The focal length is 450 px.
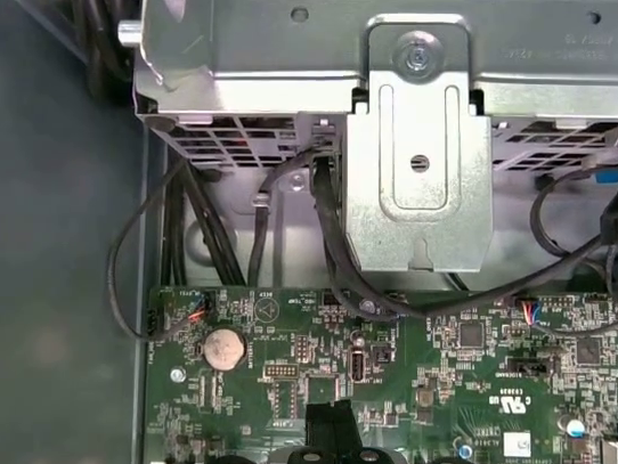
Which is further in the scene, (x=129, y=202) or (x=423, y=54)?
(x=129, y=202)

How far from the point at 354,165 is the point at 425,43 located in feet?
0.159

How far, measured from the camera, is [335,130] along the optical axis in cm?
16.9

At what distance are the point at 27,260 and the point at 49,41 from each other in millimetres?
72

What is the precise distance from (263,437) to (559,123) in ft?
0.618

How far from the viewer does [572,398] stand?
0.728ft

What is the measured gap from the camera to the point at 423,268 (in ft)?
0.484

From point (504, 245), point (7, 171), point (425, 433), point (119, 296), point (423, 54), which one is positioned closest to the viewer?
point (7, 171)

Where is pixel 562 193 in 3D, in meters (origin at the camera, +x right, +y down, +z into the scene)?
(0.138, -0.021, 0.246)

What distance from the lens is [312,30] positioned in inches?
6.09

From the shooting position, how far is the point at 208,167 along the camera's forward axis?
9.41 inches

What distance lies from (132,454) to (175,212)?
12.3 cm

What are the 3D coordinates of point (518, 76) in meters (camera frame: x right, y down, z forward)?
(0.070, -0.052, 0.152)

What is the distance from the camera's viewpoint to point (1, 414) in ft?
0.413

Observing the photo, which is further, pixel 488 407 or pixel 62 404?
pixel 488 407

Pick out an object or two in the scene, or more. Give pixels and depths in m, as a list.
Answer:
- green motherboard (283, 369): 0.225 m

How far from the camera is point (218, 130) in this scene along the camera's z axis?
177mm

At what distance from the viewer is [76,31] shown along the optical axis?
146mm
